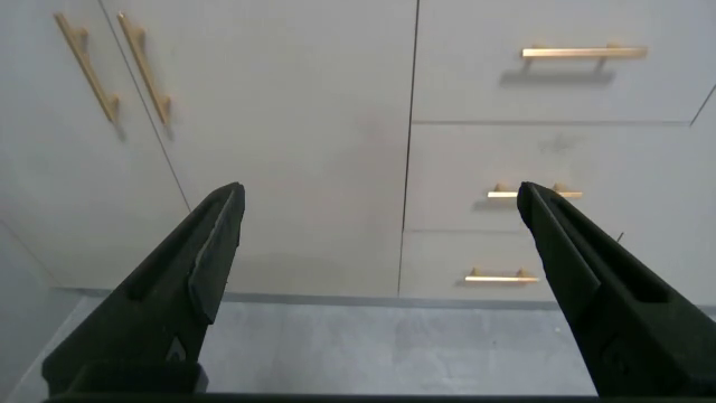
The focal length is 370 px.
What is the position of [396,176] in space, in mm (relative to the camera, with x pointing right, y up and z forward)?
(60, 40, 574)

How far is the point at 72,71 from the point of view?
1.603 ft

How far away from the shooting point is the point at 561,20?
0.42 metres

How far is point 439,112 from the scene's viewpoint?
50.0cm

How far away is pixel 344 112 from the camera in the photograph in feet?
1.66

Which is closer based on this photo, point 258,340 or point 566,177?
point 566,177

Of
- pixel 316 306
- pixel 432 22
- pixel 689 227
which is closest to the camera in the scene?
pixel 432 22

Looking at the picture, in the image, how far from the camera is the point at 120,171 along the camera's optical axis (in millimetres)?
606

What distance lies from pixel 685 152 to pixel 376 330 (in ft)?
2.10

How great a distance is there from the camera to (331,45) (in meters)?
0.45

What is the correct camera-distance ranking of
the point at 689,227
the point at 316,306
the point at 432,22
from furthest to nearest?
the point at 316,306 → the point at 689,227 → the point at 432,22

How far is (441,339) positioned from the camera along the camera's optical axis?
79.8 centimetres

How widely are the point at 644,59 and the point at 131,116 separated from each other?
0.70 m

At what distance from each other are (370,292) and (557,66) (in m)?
0.54

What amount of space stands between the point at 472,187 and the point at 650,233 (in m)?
0.35

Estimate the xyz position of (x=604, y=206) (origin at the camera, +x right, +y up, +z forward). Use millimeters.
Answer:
(411, -8, 604)

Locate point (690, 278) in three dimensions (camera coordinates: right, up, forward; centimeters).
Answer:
(66.3, -15.2, 72.2)

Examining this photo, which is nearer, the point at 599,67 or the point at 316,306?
the point at 599,67

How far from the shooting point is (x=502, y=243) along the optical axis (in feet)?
2.19

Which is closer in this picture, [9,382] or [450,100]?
[450,100]

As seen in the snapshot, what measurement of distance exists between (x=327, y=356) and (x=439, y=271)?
30.9 cm

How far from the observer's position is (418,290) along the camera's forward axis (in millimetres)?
767

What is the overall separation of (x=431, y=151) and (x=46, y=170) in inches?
25.42
